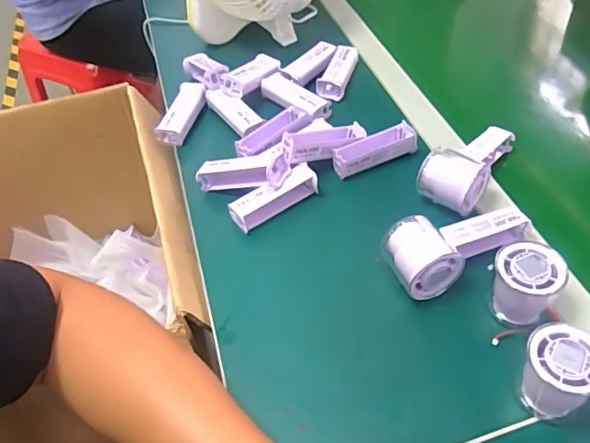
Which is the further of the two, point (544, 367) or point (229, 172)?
point (229, 172)

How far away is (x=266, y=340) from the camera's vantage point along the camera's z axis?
493mm

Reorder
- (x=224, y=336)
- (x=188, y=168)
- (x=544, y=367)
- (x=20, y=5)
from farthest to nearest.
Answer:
1. (x=20, y=5)
2. (x=188, y=168)
3. (x=224, y=336)
4. (x=544, y=367)

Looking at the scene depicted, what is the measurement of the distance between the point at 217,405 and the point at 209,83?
0.487m

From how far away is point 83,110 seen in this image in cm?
74.9

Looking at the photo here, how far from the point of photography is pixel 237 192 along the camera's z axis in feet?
1.969

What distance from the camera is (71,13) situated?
52.94 inches

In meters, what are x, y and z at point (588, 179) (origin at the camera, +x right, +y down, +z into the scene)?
(0.725, -0.104, 1.258)

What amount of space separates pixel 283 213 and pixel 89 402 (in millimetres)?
292

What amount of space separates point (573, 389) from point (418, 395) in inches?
4.77

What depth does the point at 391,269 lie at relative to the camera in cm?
51.6

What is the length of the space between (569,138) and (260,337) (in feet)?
3.798

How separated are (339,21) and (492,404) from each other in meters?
0.693

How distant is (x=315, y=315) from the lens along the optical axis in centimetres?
50.7

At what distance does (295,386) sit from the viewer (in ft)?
1.512

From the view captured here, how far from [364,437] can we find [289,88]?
1.529 ft

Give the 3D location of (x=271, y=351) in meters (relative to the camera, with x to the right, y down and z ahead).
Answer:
(-0.022, 0.121, 0.484)

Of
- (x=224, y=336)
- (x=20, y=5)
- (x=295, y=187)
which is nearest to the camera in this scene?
(x=224, y=336)

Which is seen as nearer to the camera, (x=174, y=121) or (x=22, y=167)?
(x=174, y=121)

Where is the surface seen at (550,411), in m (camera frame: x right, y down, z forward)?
(0.199, 0.148, 0.400)

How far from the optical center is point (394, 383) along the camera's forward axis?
1.476 feet

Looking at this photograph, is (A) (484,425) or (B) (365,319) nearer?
(A) (484,425)

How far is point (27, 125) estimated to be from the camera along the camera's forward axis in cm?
73.7
